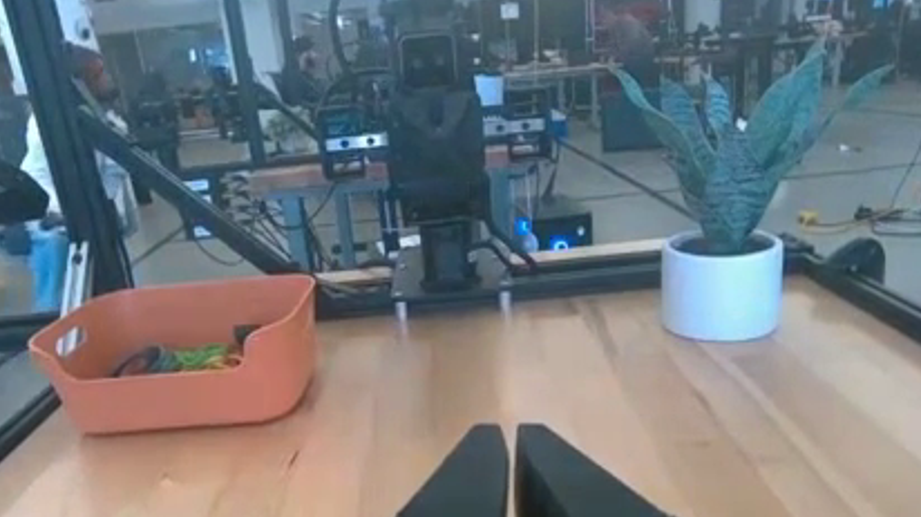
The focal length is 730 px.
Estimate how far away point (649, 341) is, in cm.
62.7
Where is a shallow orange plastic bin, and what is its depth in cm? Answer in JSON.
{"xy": [182, 316], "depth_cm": 65.0}
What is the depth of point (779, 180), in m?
0.572
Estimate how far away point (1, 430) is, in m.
0.581
